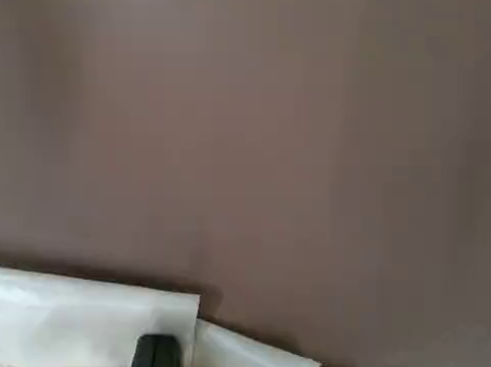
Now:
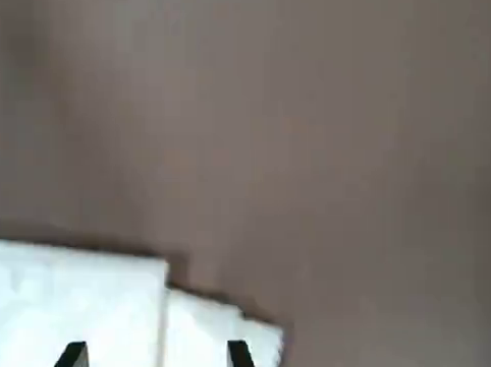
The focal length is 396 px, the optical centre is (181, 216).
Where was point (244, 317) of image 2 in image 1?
out of view
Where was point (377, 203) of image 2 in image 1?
out of view
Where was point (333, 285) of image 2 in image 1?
[462, 327]
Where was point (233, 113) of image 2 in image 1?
[306, 70]
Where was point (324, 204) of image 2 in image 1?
[446, 205]
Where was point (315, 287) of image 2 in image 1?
[433, 330]
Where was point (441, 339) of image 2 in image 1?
out of view
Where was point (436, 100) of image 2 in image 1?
out of view
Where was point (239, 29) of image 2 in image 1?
out of view
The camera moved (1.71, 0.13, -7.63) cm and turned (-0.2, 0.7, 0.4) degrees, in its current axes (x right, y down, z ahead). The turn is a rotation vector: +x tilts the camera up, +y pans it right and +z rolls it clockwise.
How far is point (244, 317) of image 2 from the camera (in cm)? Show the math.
In image 1: out of view, so can't triangulate
Depth ≈ 22.8 cm
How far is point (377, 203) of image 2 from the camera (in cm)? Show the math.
In image 1: out of view, so can't triangulate
Depth ≈ 22.4 cm
